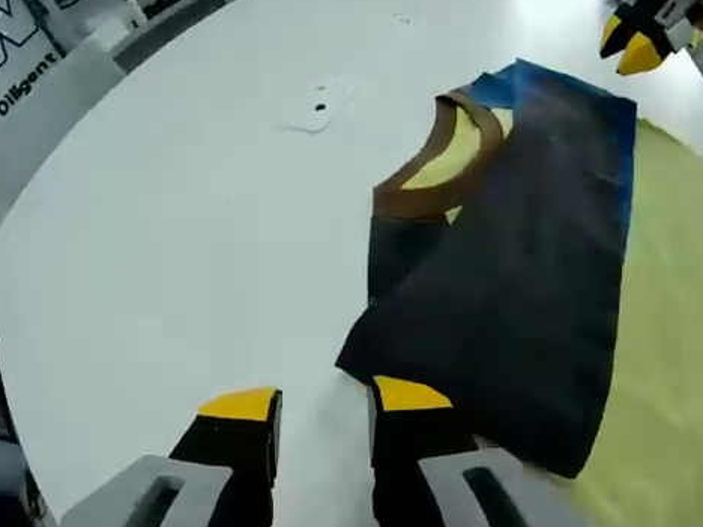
Input: i need the depth for the brown collar seen at (422, 183)
Output: 7.8in
Input: From the camera, how far is the garment seen at (509, 280)?
Output: 6.4in
Input: Say which is nearer to the lens: the spot at pixel (518, 119) or the spot at pixel (549, 340).
Output: the spot at pixel (549, 340)
Input: Tell me whether the spot at pixel (257, 131) is closer to the camera than the spot at pixel (113, 12). Write 1 for yes and 0 for no.
Output: 1
Input: Is the spot at pixel (269, 425) more remote from the camera than the spot at pixel (191, 132)? Write 1 for yes and 0 for no.
Output: 0
Input: What's the camera's distance to the spot at pixel (367, 201)?
Output: 8.4in
Input: What distance separates the garment seen at (509, 280) from the brown collar seen at (422, 183)?
Output: 3.2in
Input: In three-dimensional space, how far apart are the spot at pixel (113, 12) and the spot at pixel (257, 131)?
Output: 72.1in
